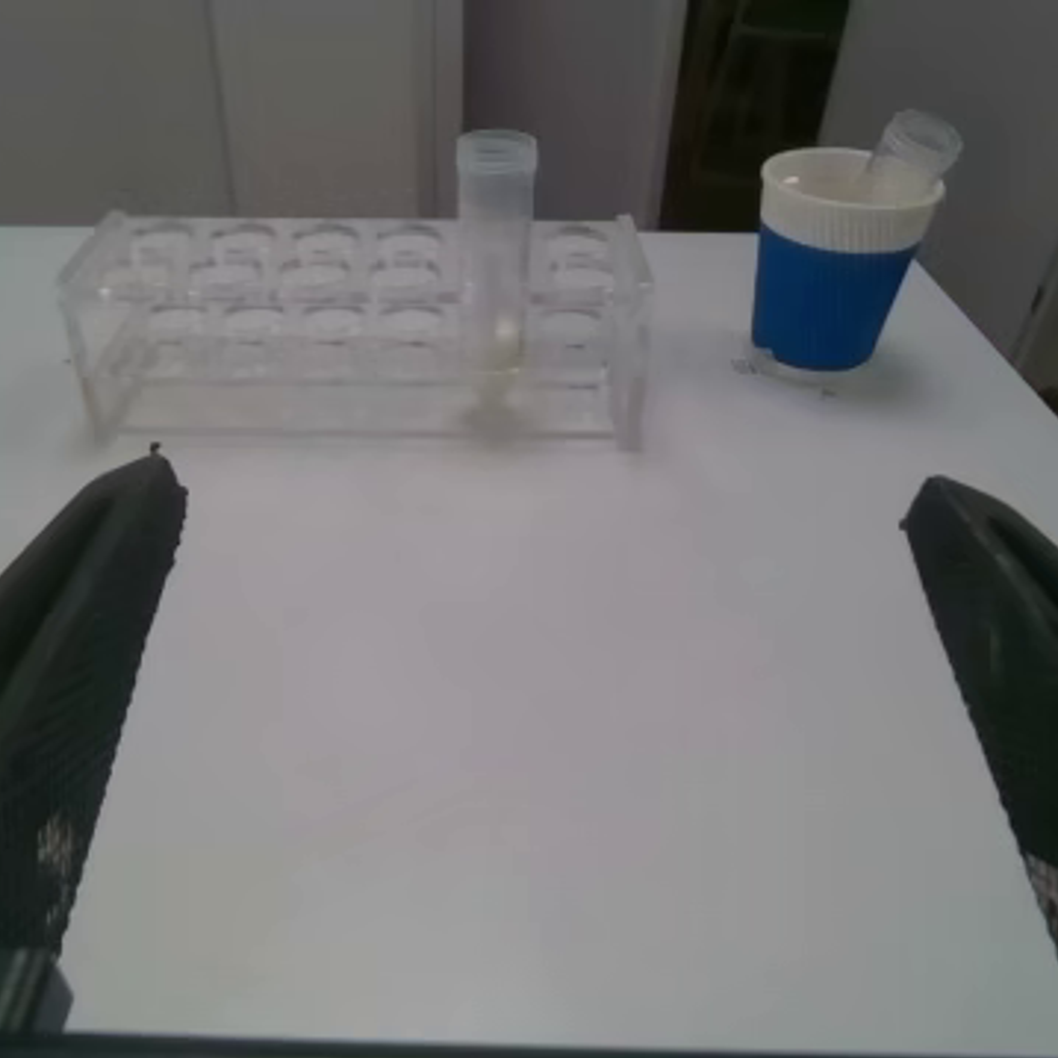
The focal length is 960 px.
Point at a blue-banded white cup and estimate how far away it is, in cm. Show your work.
Location: (841, 234)
Edge pixels: (838, 369), (855, 151)
Apparent size = √((855 - 838)² + (369 - 151)²) = 219 px
True size ≈ 10.0 cm
Depth = focal length · true size / apparent size = 960 · 10.0 / 219 = 43.8 cm
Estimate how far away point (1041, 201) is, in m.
1.434
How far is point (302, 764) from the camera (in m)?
0.284
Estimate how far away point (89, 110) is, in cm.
130.4
